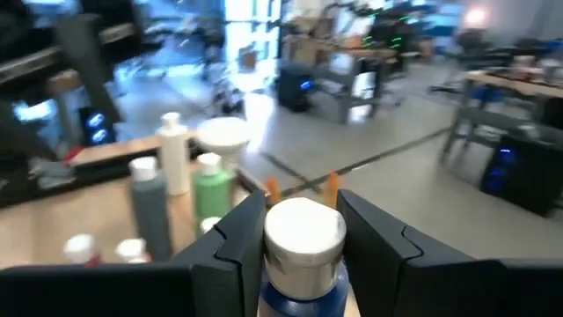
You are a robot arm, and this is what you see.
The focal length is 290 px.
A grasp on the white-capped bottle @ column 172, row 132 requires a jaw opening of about 5.1 cm.
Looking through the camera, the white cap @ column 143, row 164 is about 36.8 cm away.
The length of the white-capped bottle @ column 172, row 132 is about 16.5 cm.
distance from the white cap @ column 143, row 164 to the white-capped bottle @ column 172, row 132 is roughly 16.0 cm
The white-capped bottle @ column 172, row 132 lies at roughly 51.8 cm from the camera.
